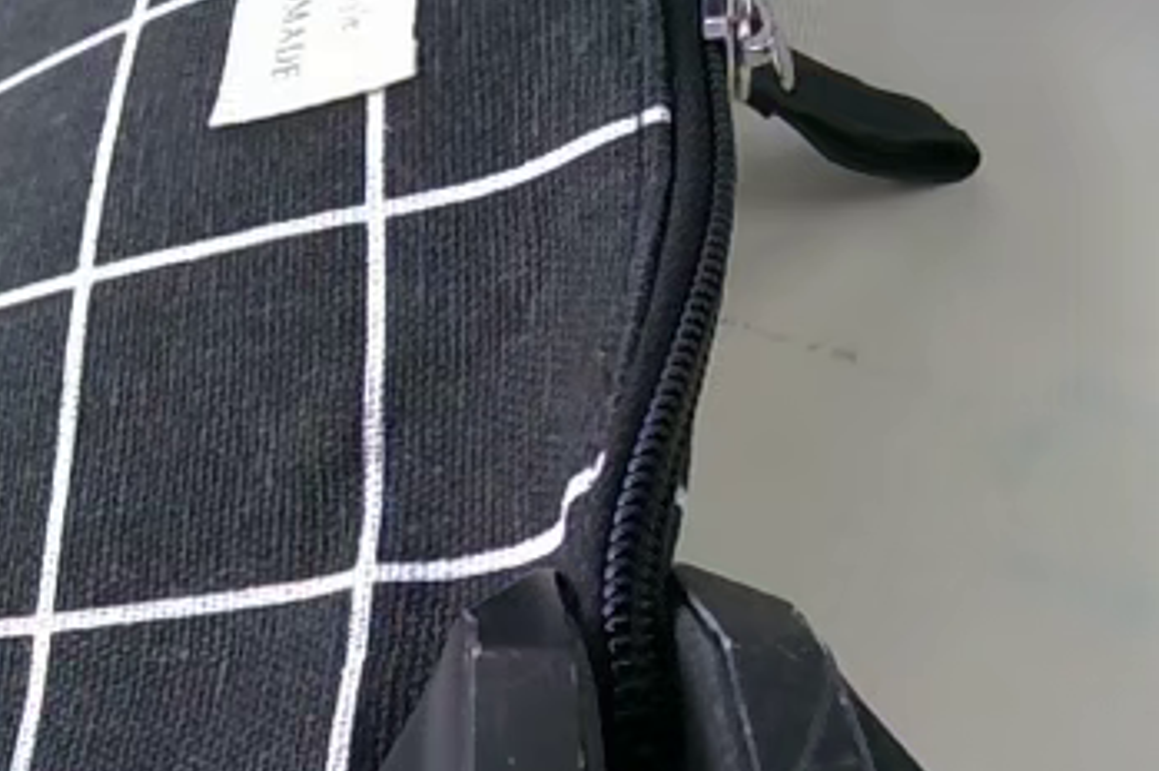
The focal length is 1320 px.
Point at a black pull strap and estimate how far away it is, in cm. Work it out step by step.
Location: (875, 131)
Edge pixels: (846, 168), (876, 91)
Apparent size = sqrt((876 - 846)**2 + (168 - 91)**2) = 83 px
Real size ~ 1.2 cm
Depth = focal length * real size / apparent size = 1320 * 1.2 / 83 = 19.1 cm
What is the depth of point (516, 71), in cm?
13.5
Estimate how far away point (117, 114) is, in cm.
16.6
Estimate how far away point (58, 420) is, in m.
0.145
